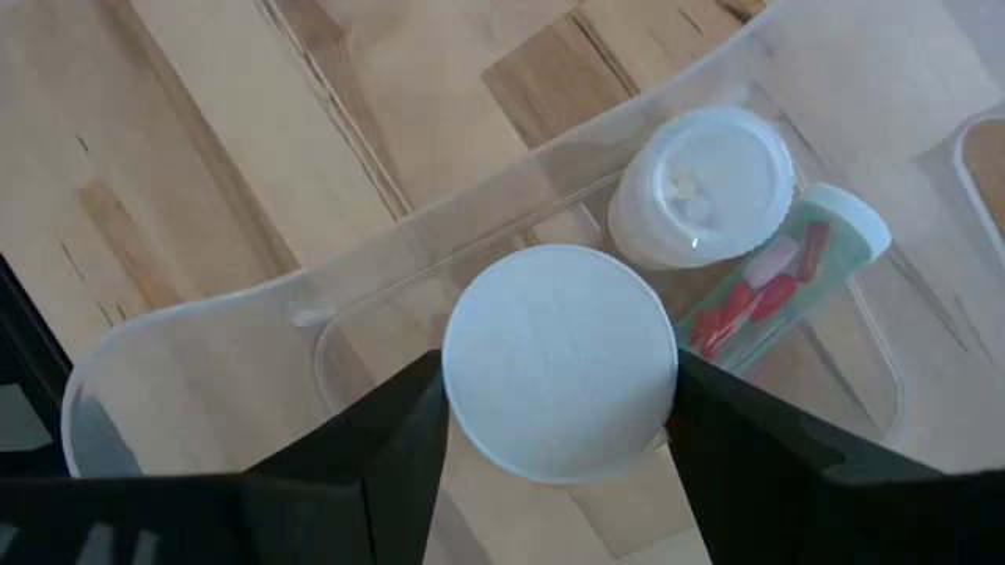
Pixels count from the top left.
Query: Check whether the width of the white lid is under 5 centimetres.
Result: Yes
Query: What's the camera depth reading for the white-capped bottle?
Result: About 9.3 centimetres
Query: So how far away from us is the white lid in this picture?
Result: About 10.1 centimetres
